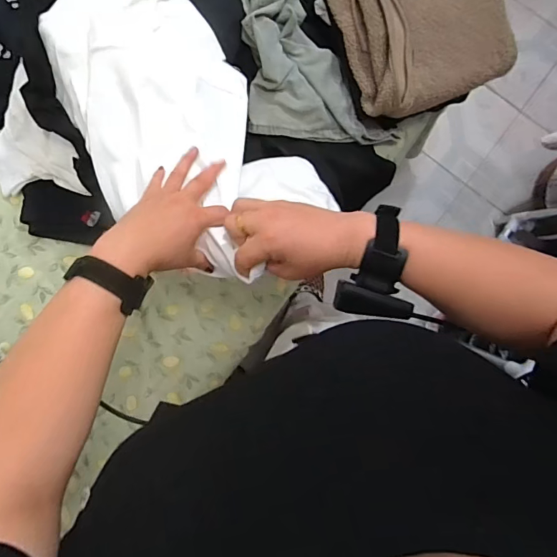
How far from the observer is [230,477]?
1.667 feet

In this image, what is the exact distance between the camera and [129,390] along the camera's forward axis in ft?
2.42

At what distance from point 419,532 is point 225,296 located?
0.42 m

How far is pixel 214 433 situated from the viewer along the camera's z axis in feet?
1.70

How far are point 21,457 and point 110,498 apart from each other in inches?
8.28

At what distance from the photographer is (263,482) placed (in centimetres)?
50.9

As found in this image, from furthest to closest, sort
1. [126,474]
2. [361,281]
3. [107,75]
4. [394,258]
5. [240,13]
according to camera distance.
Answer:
[240,13]
[107,75]
[126,474]
[361,281]
[394,258]

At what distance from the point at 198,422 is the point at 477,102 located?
4.167 ft

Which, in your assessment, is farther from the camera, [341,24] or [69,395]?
[341,24]

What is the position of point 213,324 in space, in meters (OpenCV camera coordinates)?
(-0.116, 0.071, 0.738)

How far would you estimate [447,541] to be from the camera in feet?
1.43

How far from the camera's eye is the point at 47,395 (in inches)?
11.85

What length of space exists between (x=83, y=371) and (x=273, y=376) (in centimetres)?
25.4

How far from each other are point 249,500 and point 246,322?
30.5 cm

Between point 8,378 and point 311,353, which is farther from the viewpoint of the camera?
point 311,353

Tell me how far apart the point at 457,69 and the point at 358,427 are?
55.7cm

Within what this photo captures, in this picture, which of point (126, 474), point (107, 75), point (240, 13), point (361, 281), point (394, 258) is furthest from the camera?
point (240, 13)

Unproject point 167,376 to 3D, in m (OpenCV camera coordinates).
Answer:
(-0.194, 0.158, 0.740)

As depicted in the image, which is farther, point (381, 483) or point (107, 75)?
point (107, 75)

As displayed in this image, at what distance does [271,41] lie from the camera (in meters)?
0.61

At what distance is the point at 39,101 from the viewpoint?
0.57 m

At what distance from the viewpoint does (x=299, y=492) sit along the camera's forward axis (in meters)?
0.50

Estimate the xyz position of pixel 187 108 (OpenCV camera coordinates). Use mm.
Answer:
(-125, -235, 530)
